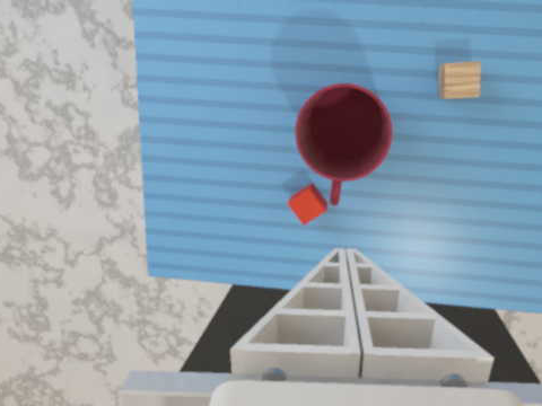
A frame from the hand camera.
I want to know the distance between the gripper fingertips and the block at <307, 203>.
(A) 162 mm
(B) 340 mm
Answer: B
is the block at <459, 80> more right than the gripper fingers
(A) Yes
(B) No
Answer: A
how far ahead along the gripper direction is the block at <459, 80>
(A) 136 mm
(B) 210 mm
(C) 323 mm
Answer: C
